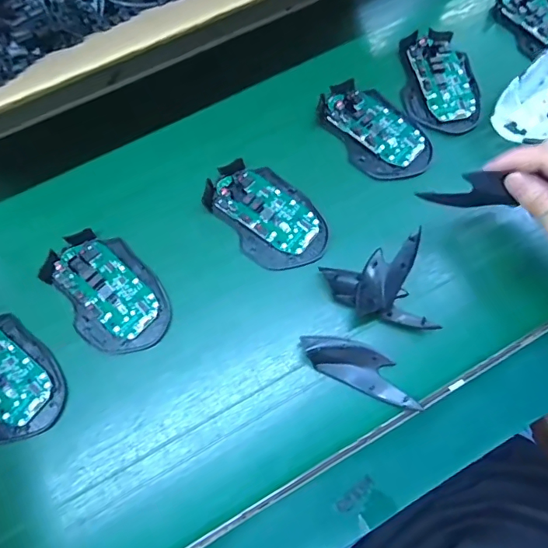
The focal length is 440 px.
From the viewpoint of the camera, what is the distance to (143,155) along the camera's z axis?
1.598ft

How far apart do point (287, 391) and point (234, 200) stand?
169 mm

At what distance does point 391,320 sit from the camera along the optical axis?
1.166ft

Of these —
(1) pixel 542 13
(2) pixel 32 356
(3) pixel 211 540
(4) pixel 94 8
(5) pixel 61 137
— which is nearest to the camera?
(3) pixel 211 540

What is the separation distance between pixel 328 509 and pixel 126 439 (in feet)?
0.52

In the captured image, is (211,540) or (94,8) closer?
(211,540)

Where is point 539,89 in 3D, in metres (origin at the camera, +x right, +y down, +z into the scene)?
(0.253, -0.176, 0.419)

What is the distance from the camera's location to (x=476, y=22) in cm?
48.2

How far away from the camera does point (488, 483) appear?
398 millimetres

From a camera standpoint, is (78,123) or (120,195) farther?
(78,123)

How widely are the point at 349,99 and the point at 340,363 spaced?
0.25m

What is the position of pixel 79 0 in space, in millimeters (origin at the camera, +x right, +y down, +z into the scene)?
(-179, -251, 404)

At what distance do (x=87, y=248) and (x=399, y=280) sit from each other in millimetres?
265

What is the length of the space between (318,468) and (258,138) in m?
0.36

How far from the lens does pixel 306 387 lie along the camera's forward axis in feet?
1.16

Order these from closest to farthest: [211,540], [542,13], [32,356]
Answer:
[211,540]
[32,356]
[542,13]

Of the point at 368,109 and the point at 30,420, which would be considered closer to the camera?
the point at 30,420

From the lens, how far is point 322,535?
1.044ft

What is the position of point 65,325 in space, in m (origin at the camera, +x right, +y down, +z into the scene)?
(-0.172, 0.042, 0.366)

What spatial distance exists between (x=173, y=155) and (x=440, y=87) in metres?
0.28

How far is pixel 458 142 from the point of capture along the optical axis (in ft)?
1.37

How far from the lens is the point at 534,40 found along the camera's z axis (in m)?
0.45

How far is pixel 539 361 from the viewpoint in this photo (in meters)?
0.36
